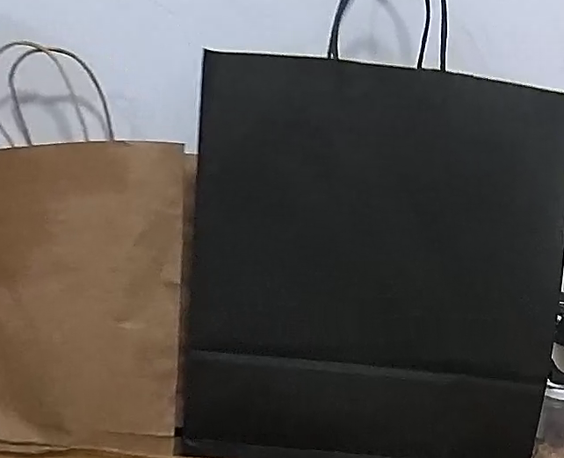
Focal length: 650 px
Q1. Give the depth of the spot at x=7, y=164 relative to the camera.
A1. Roughly 0.477 m

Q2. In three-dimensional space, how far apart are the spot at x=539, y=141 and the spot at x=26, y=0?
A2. Roughly 0.412 m

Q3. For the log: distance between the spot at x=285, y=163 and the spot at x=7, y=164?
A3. Roughly 0.218 m

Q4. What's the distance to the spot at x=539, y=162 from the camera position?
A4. Roughly 0.417 m

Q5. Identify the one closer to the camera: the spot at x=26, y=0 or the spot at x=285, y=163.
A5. The spot at x=285, y=163

